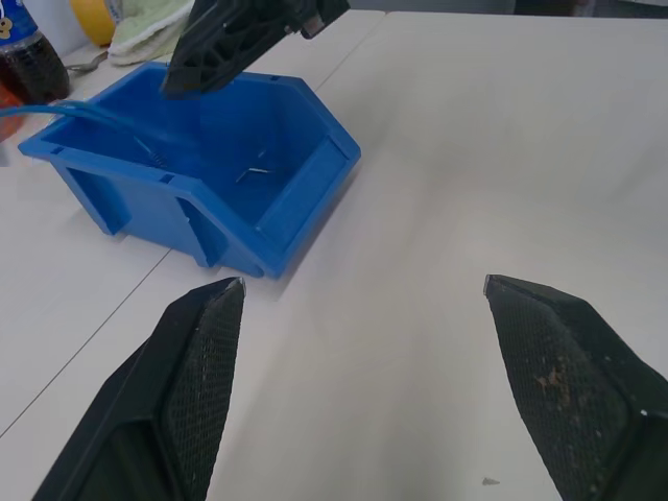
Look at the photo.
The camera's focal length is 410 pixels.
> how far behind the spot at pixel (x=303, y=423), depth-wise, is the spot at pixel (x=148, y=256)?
roughly 11.3 cm
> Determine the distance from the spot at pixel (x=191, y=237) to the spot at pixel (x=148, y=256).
roughly 8.9 cm
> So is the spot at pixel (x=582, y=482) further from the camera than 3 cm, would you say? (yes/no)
yes
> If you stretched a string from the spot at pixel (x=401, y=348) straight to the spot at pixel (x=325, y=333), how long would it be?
roughly 4.7 cm
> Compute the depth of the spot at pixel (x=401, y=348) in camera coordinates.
roughly 23.8 cm
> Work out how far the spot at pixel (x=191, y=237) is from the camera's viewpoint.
roughly 26.4 cm
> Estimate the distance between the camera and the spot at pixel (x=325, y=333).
roughly 25.2 cm
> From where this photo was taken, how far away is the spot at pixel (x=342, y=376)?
roughly 23.1 cm
